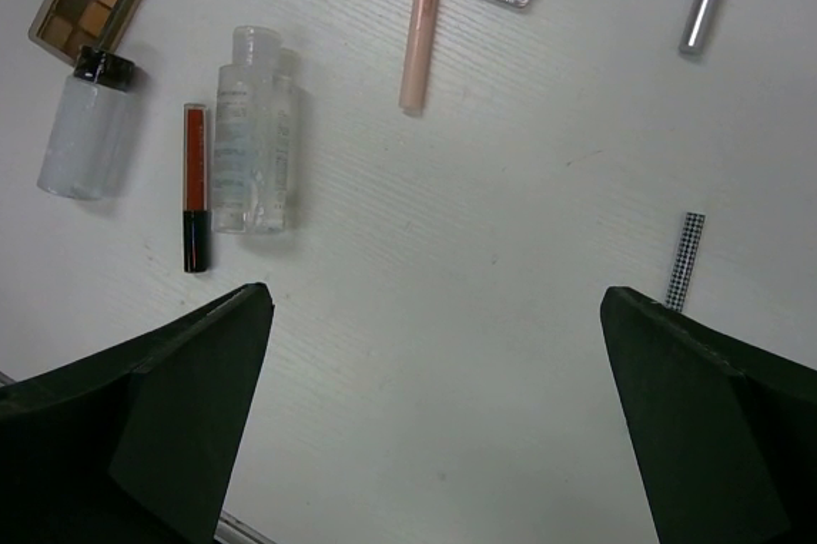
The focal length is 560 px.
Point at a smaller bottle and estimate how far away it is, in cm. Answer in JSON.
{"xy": [93, 110], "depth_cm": 32.9}
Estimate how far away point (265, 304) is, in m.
0.151
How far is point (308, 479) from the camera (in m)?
0.340
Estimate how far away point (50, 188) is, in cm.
32.8
